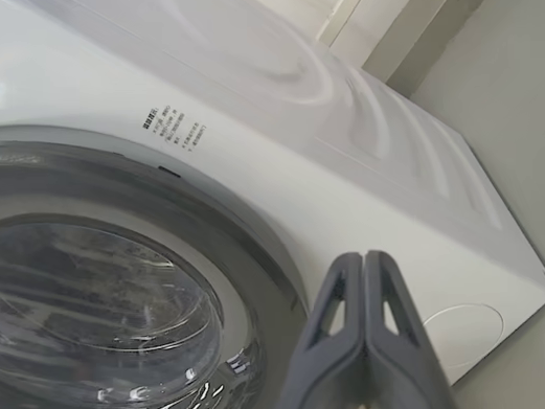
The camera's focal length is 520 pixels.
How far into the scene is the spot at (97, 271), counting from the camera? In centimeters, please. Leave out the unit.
51.0
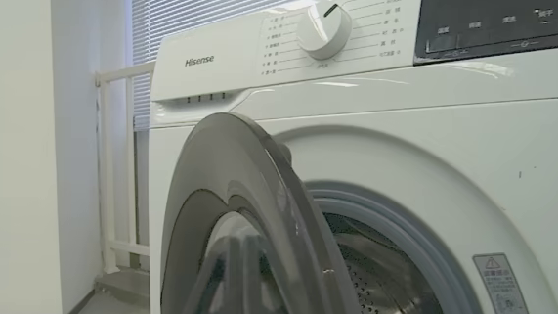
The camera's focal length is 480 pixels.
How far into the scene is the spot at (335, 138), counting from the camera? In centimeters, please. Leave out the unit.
44.8
